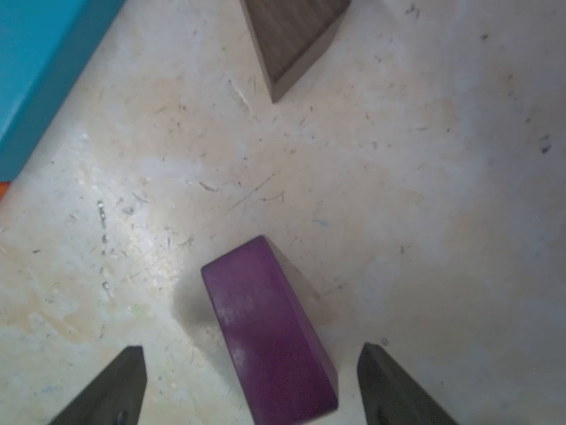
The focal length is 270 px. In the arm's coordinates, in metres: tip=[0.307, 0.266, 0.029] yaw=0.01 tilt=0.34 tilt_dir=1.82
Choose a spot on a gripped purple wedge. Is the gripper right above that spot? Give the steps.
Gripped purple wedge: at (288, 376)
Going straight down, the gripper lands at: (255, 352)
Gap right in the picture: about 0.011 m
Gap up in the picture: about -0.005 m
Picture right, in the arm's axes = (cos(yaw), sin(yaw)) = (cos(0.01), sin(0.01)) = (1.000, 0.010)
Picture up, in the arm's axes = (-sin(yaw), cos(yaw)) = (-0.010, 1.000)
Move = gap right * picture right + gap up * picture up = 0.011 * (1.000, 0.010) + (-0.005) * (-0.010, 1.000) = (0.011, -0.005) m
Target = tip + move = (0.307, 0.266) + (0.011, -0.005) = (0.318, 0.261) m
Distance to move = sqrt(0.011^2 + (-0.005)^2) = 0.012 m
Lined up (within 0.02 m)? 0.012 < 0.02, so yes
